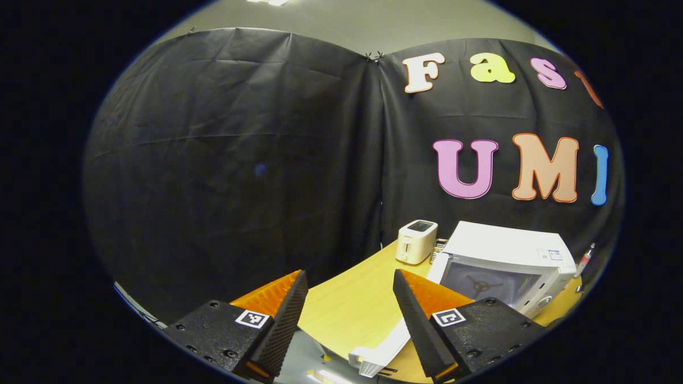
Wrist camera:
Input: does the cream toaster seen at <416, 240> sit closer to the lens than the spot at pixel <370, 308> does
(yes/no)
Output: no
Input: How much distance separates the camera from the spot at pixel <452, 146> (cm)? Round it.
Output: 71 cm
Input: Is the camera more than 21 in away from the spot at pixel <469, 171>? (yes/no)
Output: yes
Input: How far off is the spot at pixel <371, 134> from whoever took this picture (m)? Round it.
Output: 0.93 m
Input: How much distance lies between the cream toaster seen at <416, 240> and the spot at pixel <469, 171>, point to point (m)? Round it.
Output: 0.43 m
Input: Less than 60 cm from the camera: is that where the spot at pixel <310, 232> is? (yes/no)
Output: no
